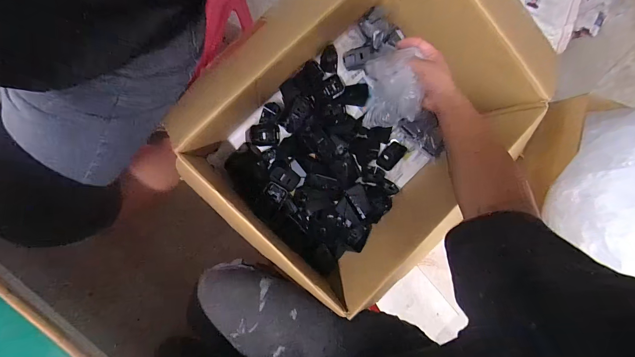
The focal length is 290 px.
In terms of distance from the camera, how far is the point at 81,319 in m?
0.883

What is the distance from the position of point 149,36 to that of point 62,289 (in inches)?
34.16

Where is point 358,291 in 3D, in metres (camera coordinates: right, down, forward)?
(0.070, 0.195, 0.504)

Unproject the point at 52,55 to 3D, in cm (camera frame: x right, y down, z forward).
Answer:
(-27.9, -13.0, 30.8)

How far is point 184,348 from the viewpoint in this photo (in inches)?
39.84

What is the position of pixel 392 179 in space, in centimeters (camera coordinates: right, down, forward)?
(18.3, 0.2, 71.2)

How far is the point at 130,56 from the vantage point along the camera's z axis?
1.233ft

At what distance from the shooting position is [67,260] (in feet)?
2.812

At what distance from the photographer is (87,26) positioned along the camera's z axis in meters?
0.326

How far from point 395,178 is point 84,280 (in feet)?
3.183

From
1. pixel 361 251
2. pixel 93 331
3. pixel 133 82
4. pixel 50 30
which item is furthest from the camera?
pixel 93 331

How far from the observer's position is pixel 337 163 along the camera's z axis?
2.036ft

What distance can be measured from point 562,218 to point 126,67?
0.742m

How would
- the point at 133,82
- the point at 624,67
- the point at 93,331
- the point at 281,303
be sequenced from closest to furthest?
the point at 133,82, the point at 281,303, the point at 93,331, the point at 624,67

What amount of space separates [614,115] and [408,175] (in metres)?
0.434

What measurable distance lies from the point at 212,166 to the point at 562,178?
2.207ft

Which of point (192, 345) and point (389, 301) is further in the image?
point (192, 345)

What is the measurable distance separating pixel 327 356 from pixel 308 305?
88mm

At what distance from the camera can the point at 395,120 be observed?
51.8 centimetres

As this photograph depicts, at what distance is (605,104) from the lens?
0.554 m

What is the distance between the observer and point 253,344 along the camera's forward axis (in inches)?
18.55

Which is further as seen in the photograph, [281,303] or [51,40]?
[281,303]

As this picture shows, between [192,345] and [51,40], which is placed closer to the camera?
[51,40]
